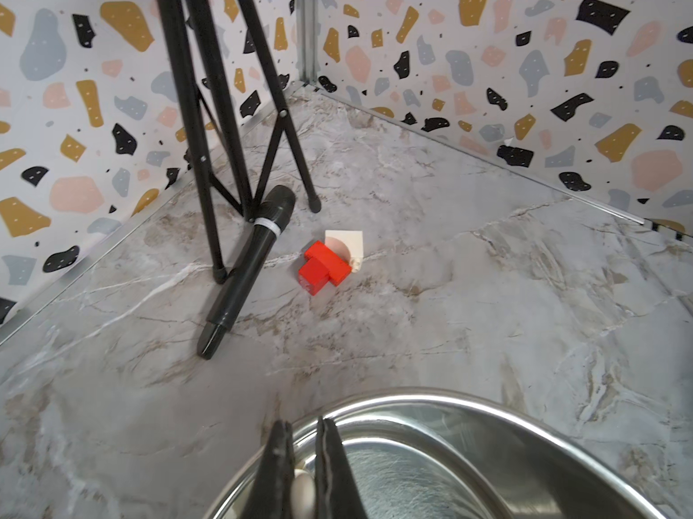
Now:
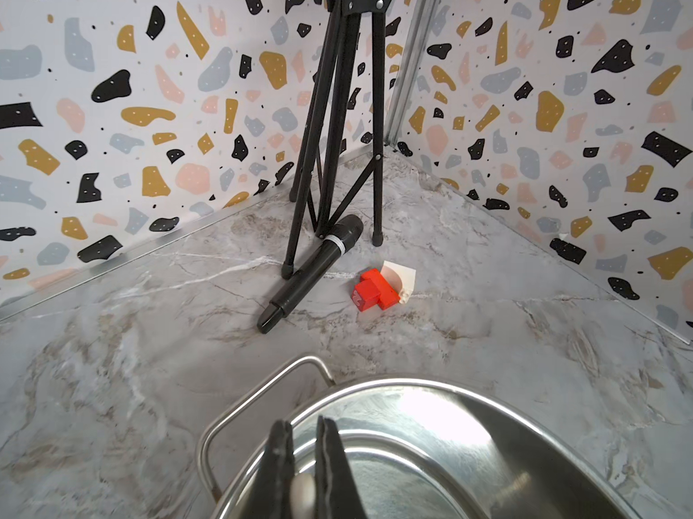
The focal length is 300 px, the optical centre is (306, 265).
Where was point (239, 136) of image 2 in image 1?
[116, 126]
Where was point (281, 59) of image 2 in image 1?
[133, 9]
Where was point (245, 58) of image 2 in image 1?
[78, 18]
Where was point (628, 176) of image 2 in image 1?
[565, 57]
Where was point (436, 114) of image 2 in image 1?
[350, 33]
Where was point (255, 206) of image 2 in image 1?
[168, 204]
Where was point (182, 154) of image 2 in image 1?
[44, 170]
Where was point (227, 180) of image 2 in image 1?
[123, 182]
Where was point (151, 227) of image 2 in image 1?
[45, 269]
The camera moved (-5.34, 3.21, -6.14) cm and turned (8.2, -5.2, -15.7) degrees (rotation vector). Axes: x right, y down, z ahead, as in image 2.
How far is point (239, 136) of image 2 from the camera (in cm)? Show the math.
Match in image 1: (116, 126)
Lens distortion: small, but non-square pixels can throw off triangulation
Estimated depth ≈ 50.0 cm
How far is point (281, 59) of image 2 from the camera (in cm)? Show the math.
Match in image 1: (133, 9)
Lens distortion: small, but non-square pixels can throw off triangulation
Estimated depth ≈ 46.5 cm
